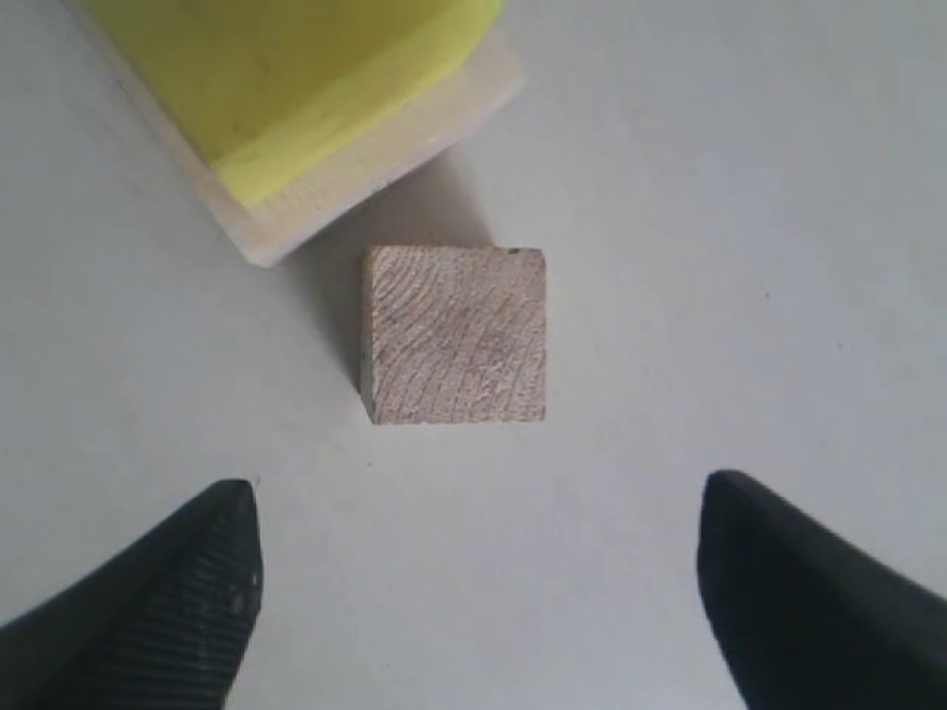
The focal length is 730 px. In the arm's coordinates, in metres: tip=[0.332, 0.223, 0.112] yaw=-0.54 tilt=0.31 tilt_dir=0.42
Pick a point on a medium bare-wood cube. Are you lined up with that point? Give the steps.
Medium bare-wood cube: pixel (455, 317)
Spot straight below the gripper: (417, 419)
Error right in the picture ≈ 0.010 m
Error up in the picture ≈ 0.028 m
Picture right, in the arm's axes = (cos(yaw), sin(yaw)) = (cos(-0.54), sin(-0.54)) = (0.858, -0.514)
Picture up, in the arm's axes = (-sin(yaw), cos(yaw)) = (0.514, 0.858)
Move = error right × picture right + error up × picture up = 0.010 × (0.858, -0.514) + 0.028 × (0.514, 0.858) = (0.023, 0.019) m
New position = tip + move = (0.332, 0.223) + (0.023, 0.019) = (0.355, 0.242) m
Length of the move = √(0.023² + 0.019²) = 0.030 m
Lined up (within 0.02 m)? 0.030 ≥ 0.02, so no
